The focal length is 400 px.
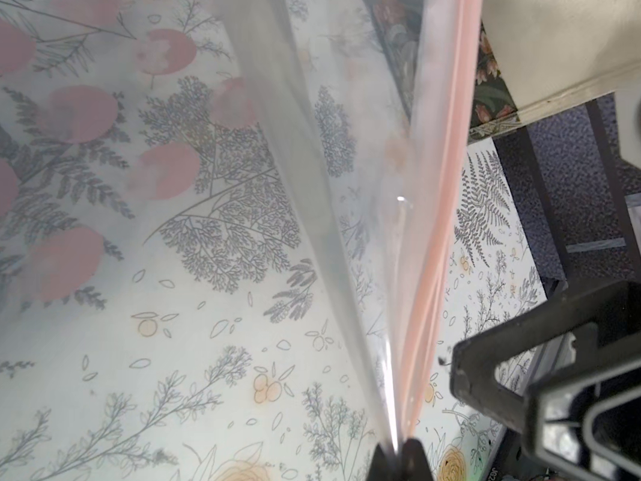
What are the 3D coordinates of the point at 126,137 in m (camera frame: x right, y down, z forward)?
(-0.085, -0.044, 0.202)

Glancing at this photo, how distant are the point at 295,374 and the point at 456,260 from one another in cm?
18.9

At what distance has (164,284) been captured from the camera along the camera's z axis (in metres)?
0.203

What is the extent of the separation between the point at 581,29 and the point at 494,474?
1.109ft

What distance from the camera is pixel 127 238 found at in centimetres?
19.6

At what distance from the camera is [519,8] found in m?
0.255

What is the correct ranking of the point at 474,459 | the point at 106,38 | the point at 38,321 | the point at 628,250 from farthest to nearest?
the point at 628,250 > the point at 474,459 > the point at 106,38 > the point at 38,321

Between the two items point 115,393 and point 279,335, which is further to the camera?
point 279,335

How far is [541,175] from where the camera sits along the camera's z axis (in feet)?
1.582

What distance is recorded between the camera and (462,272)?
14.07 inches

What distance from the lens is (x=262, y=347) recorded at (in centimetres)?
22.8

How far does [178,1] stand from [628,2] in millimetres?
264

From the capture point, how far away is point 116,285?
0.191 m

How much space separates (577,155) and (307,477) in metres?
0.440

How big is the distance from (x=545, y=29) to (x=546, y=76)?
0.104 ft

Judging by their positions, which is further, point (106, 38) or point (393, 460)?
point (106, 38)

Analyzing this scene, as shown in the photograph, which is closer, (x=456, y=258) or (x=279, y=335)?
(x=279, y=335)

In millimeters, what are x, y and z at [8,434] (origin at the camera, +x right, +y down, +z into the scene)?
(-106, 63, 166)

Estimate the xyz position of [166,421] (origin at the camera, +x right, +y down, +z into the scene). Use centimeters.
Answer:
(-6.5, 7.4, 19.5)

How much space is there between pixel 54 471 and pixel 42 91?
0.452 ft

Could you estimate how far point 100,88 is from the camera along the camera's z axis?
198 mm

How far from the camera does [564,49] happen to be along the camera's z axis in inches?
9.98

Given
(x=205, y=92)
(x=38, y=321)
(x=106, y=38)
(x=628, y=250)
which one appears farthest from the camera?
(x=628, y=250)
